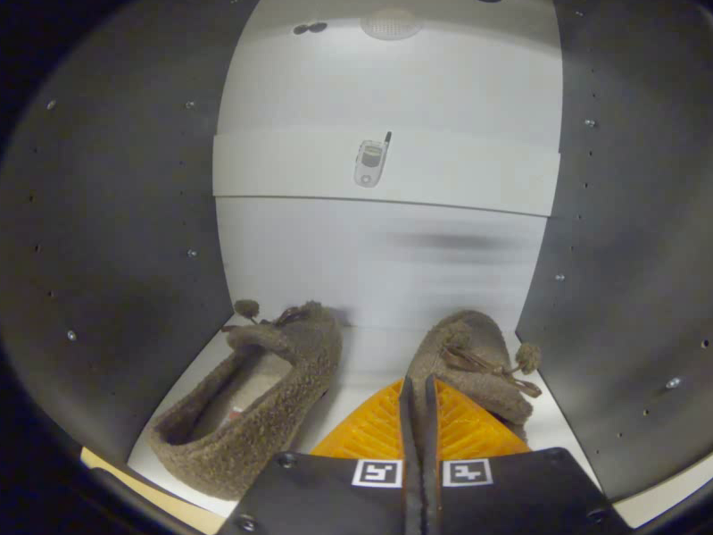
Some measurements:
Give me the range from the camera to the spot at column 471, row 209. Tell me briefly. The spot at column 471, row 209 appears at a camera distance of 24.0 centimeters.
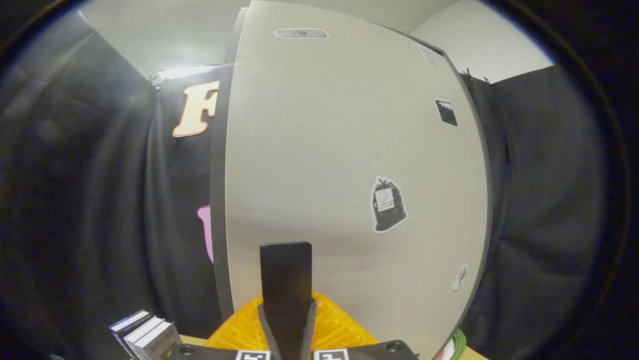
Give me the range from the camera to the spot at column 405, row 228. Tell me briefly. The spot at column 405, row 228 appears at a camera distance of 18.9 centimeters.
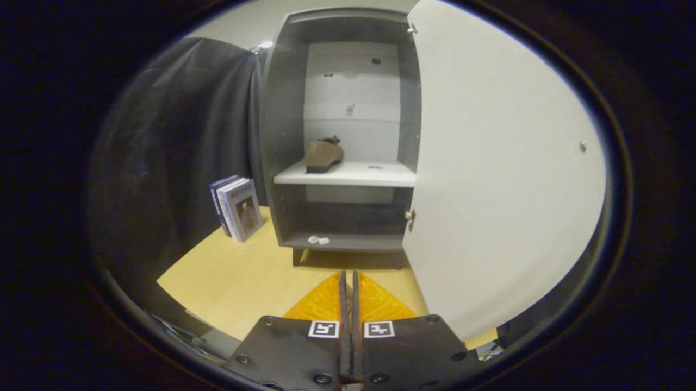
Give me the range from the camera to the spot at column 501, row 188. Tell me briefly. The spot at column 501, row 188 appears at a camera distance of 13.3 centimeters.
